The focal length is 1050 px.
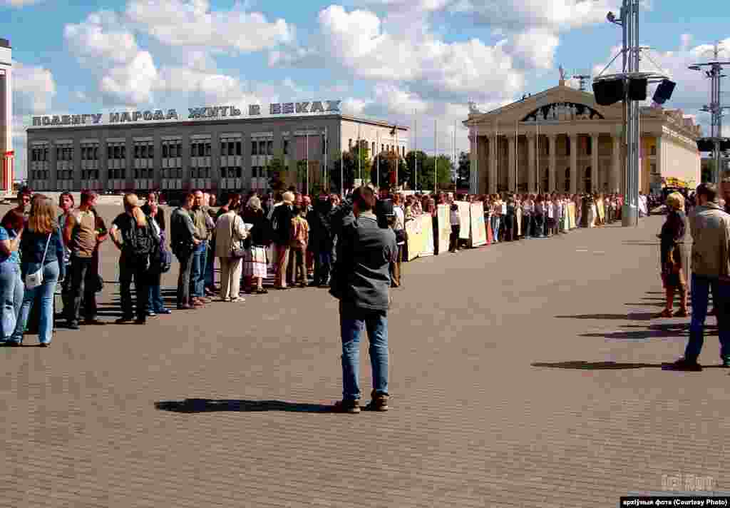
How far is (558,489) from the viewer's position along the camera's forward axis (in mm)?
6680

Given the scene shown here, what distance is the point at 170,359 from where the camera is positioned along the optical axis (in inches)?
485

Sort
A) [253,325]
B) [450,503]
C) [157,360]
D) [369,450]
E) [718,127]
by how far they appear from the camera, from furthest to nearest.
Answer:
[718,127]
[253,325]
[157,360]
[369,450]
[450,503]

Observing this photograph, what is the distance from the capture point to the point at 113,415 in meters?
8.98

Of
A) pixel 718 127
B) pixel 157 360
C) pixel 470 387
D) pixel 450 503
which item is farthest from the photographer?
pixel 718 127

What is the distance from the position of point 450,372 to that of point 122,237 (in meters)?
6.69

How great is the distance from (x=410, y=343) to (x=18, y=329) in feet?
16.5

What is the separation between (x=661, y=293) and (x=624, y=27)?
32137 mm

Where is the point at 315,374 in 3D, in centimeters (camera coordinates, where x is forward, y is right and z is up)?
(1120, -53, -129)

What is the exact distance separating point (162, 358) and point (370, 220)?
4034 mm

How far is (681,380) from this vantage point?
10.8m

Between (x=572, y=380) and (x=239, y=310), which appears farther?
(x=239, y=310)

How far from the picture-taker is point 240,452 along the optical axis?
7.69 meters

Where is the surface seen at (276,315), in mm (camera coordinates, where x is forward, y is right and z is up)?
(16984, -1441, -990)

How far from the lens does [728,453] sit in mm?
7570

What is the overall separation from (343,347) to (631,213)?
160 feet

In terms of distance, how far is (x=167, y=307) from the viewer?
1847 centimetres

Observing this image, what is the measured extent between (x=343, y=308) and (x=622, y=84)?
36.4m

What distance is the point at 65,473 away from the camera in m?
7.08

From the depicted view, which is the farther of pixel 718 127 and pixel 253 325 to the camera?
pixel 718 127

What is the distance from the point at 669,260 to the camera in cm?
1641

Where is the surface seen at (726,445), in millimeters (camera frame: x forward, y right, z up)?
(7820, 2699, -1431)

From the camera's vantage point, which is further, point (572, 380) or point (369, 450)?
point (572, 380)
